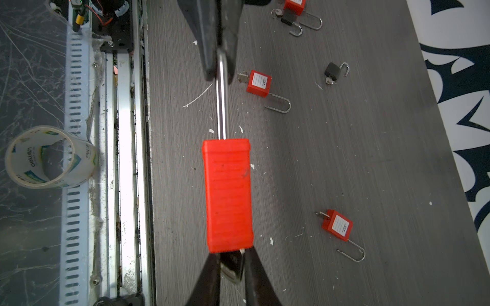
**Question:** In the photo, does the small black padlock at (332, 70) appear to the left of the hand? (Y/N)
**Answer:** N

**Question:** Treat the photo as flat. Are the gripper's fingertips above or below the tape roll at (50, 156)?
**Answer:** below

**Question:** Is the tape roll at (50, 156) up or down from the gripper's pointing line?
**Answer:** down

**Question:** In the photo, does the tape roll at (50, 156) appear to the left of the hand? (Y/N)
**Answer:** Y

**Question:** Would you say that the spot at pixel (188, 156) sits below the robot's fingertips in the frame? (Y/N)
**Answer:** N

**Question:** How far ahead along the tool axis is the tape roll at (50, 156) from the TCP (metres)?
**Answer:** 0.199

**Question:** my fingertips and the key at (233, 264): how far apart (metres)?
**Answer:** 0.010

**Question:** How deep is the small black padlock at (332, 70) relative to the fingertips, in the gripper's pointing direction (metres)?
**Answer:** 0.376

